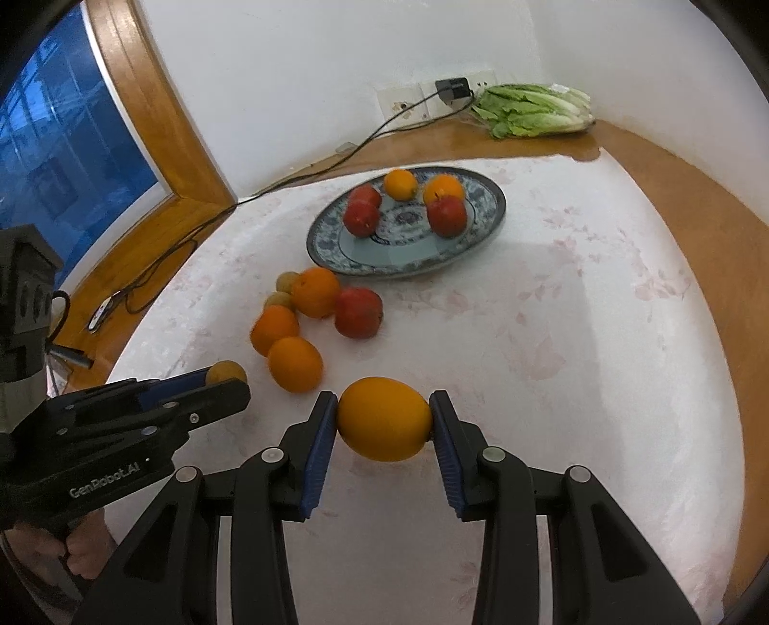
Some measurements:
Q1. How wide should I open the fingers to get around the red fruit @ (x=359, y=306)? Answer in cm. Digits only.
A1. 2.8

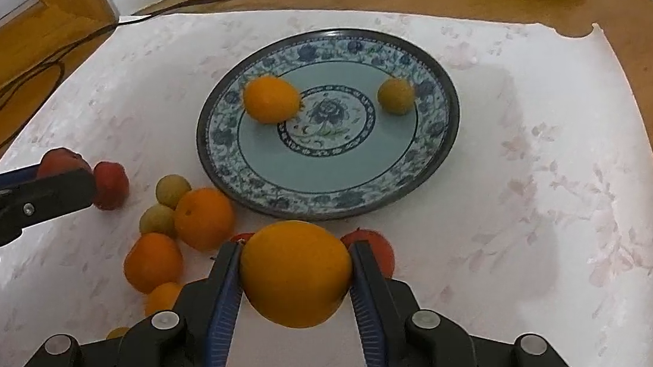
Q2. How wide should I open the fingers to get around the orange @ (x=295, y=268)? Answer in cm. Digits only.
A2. 3.4

